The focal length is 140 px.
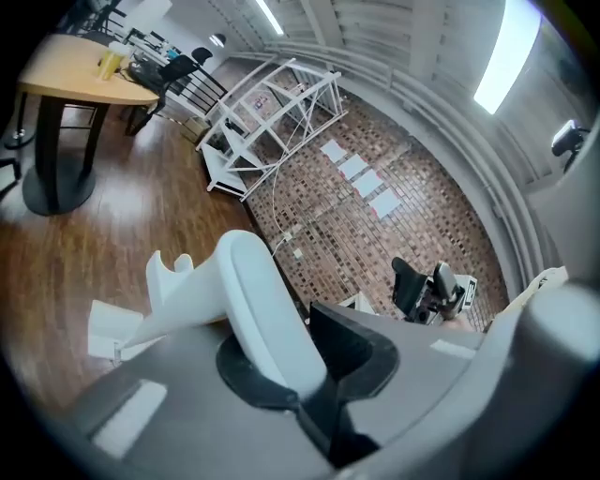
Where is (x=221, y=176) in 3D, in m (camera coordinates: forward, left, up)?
(1.582, 1.003, 0.743)

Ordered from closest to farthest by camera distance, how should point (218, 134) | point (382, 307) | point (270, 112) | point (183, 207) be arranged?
point (183, 207) → point (382, 307) → point (270, 112) → point (218, 134)

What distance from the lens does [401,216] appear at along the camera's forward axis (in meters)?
1.28

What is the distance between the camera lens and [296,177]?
171.7 cm

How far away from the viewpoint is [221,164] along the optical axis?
175.1cm

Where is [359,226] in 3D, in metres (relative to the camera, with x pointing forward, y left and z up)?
(1.429, -0.612, 0.096)

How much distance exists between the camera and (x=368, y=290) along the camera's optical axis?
135.0 cm

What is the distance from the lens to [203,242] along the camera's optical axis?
1.07 m

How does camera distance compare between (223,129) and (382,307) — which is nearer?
(382,307)

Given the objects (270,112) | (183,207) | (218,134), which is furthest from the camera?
(218,134)

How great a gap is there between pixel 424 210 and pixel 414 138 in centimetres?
89.7

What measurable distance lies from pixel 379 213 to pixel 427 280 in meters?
1.31

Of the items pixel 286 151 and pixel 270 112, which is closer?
pixel 286 151

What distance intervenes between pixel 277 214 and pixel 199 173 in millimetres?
1144

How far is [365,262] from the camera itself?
1.39 m

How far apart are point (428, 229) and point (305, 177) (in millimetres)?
1506

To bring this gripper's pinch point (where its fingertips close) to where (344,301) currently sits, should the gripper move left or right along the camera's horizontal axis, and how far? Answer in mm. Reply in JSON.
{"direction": "right", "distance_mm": 452}

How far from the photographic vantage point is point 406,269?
0.24 meters

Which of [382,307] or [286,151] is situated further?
[286,151]

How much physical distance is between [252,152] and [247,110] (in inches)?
24.33

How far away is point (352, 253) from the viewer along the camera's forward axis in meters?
1.44

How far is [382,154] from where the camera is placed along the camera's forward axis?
1.36m

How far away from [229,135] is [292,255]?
1682mm

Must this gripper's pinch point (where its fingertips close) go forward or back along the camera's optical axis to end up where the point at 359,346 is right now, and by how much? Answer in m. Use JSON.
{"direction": "back", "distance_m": 0.048}

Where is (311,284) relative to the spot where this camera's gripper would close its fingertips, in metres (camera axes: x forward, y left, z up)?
(1.461, -0.111, -0.509)

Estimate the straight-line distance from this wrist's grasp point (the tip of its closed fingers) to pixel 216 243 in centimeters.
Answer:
133.1

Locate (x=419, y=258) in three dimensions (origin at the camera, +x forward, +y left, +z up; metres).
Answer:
(1.188, -1.198, -0.232)
